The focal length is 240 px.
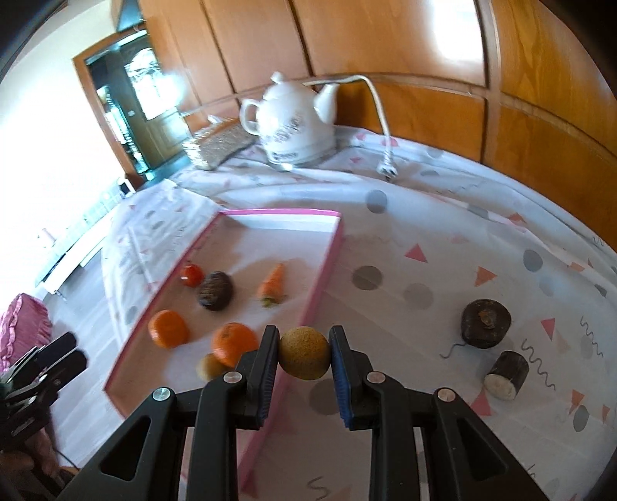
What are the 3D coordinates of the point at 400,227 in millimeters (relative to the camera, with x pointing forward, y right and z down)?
(267, 118, -50)

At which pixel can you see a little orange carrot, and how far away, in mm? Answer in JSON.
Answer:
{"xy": [273, 287], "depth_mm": 227}

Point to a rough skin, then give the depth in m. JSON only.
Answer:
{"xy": [305, 353], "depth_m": 0.102}

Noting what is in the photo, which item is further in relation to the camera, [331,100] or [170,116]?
[170,116]

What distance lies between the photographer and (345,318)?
8.31 inches

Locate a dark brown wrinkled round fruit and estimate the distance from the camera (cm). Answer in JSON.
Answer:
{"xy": [215, 296], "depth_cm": 23.3}

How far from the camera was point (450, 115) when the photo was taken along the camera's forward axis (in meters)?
0.27

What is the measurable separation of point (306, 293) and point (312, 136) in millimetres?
309

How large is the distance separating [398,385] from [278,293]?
169 millimetres

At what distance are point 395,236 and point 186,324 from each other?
26.1 centimetres

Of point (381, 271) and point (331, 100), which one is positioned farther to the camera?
point (331, 100)

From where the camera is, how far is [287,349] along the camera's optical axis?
0.10m

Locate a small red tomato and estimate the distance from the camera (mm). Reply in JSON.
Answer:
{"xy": [192, 274], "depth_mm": 267}

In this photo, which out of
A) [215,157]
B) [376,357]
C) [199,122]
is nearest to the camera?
[376,357]

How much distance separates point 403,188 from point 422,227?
0.185 feet

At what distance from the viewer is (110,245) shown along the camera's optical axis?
48.1 centimetres

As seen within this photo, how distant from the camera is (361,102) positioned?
381mm

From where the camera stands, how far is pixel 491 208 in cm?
25.1

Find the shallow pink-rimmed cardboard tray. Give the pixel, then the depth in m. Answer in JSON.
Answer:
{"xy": [326, 266], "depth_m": 0.226}

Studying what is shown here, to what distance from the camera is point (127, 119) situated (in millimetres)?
2615

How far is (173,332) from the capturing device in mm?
210

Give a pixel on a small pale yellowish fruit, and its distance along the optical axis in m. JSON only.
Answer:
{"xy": [210, 366], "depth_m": 0.180}

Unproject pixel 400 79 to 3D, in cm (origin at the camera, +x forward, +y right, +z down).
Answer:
(29.0, 16.9, -33.1)
